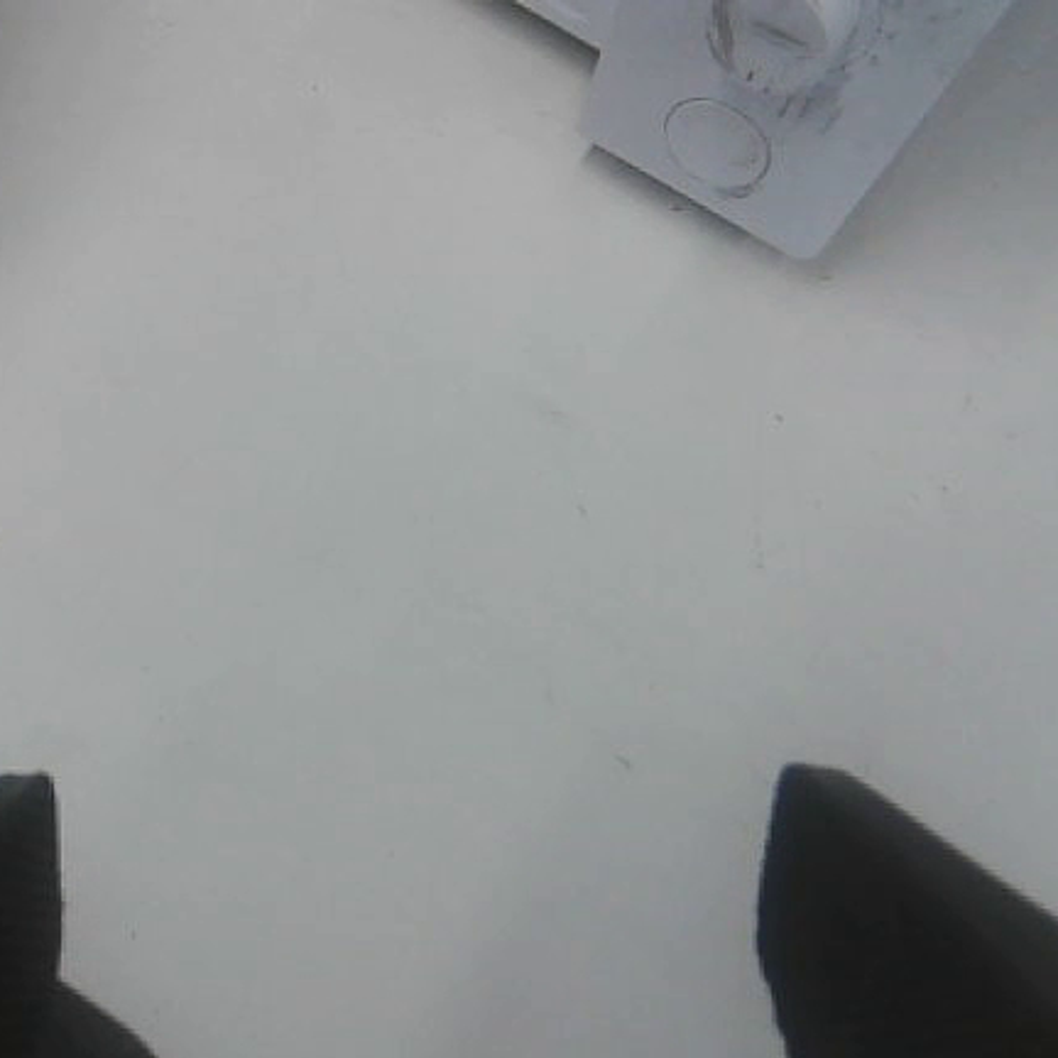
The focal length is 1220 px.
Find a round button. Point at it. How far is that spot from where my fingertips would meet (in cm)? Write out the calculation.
Where the fingertips would meet: pixel (416, 859), depth ≈ 12.0 cm
Round button: pixel (721, 148), depth ≈ 39.0 cm
Forward = object depth - fingertip depth = 39.0 - 12.0 = 27.0 cm
Right of the fingertips ≈ 9.7 cm
Down from the fingertips ≈ -15.6 cm
Total distance = √(forward² + right² + down²) = √(27.0² + 9.7² + (-15.6)²) = 32.7 cm
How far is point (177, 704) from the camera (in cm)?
36.7
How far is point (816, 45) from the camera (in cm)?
31.9
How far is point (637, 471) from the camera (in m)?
0.403
